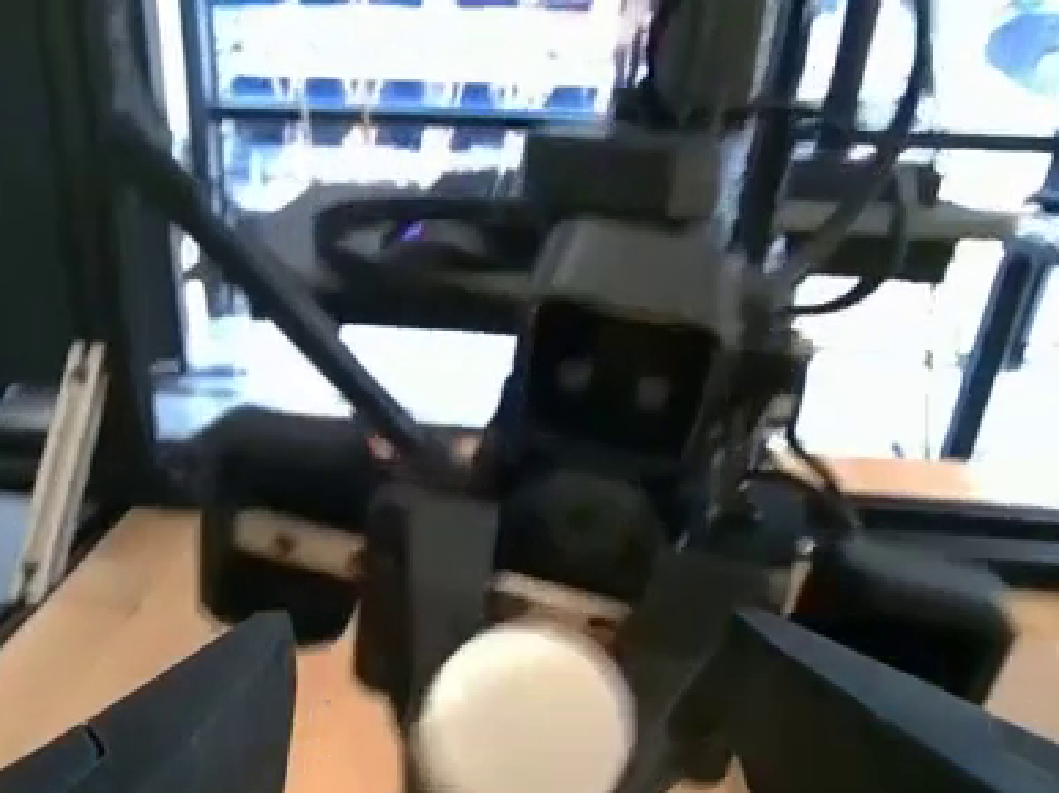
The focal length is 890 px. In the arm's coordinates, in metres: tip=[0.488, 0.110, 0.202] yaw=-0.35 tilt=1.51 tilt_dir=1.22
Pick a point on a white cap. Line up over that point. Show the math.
White cap: at (521, 726)
Going straight down, the gripper lands at: (514, 699)
Gap right in the image ≈ 0.001 m
Gap up in the image ≈ -0.002 m
Image right, in the arm's axes = (cos(yaw), sin(yaw)) = (cos(-0.35), sin(-0.35)) = (0.939, -0.343)
Image up, in the arm's axes = (-sin(yaw), cos(yaw)) = (0.343, 0.939)
Move = gap right · image right + gap up · image up = 0.001 · (0.939, -0.343) + (-0.002) · (0.343, 0.939) = (0.000, -0.002) m
Goal = tip + move = (0.488, 0.110) + (0.000, -0.002) = (0.488, 0.108) m
Length of the move = √(0.000² + (-0.002)²) = 0.002 m
Lined up before the move (within 0.02 m)? 0.002 < 0.02, so yes
